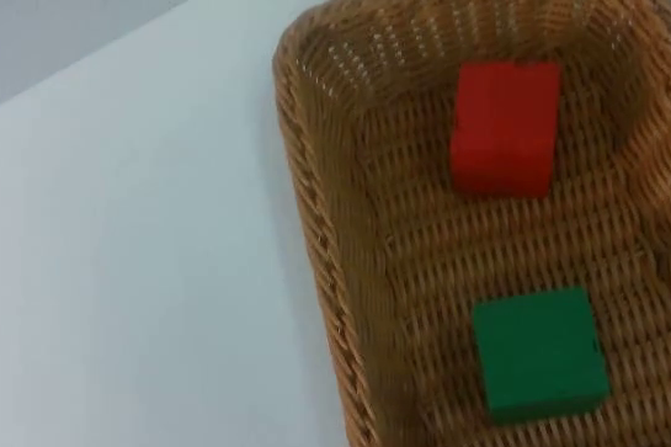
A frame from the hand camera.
- breadth of the red cube seen at [506, 101] (cm): 4.7
- the flat-lying green foam cube seen at [542, 360] camera depth (cm): 32.5
- sensor-to-red cube seen at [506, 101] distance (cm): 36.6
- gripper opening for the flat-lying green foam cube seen at [542, 360] (cm): 4.9
